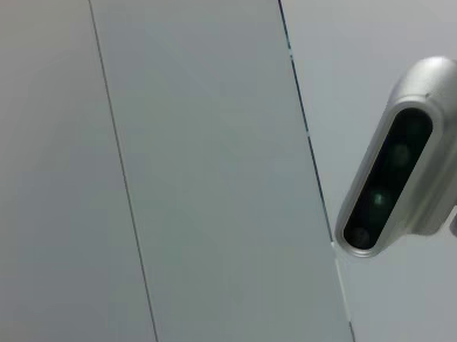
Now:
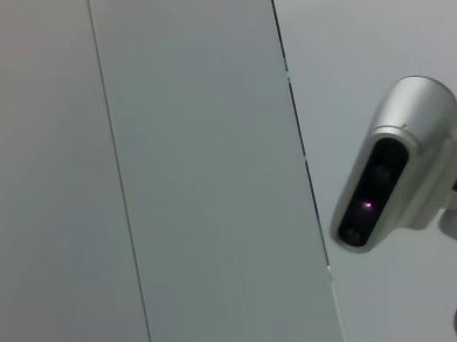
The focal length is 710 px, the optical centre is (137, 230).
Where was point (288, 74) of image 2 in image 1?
[290, 51]
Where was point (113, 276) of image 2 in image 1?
[116, 254]
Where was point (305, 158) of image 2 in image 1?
[308, 134]
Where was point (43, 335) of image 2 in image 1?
[46, 315]
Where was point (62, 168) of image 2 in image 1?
[62, 145]
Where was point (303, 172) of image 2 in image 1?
[306, 148]
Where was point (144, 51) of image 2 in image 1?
[143, 25]
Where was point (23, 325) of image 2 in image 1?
[26, 305]
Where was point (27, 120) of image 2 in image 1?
[25, 96]
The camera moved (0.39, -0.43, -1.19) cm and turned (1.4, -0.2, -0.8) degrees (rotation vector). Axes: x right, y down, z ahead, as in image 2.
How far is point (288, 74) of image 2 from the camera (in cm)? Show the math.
Match in image 1: (290, 51)
Lens distortion: small
Corrected for the turn = (290, 51) rotated by (-1.4, 0.2, 0.8) degrees = (294, 71)
Disparity in x = 294 - 288 = 6 px, too small to triangulate
Depth: about 93.2 cm
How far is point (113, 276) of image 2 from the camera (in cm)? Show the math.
Match in image 1: (116, 254)
Lens distortion: small
Corrected for the turn = (116, 254) rotated by (-1.4, 0.2, 0.8) degrees = (118, 271)
Disparity in x = 118 - 113 = 5 px, too small to triangulate
Depth: about 62.9 cm
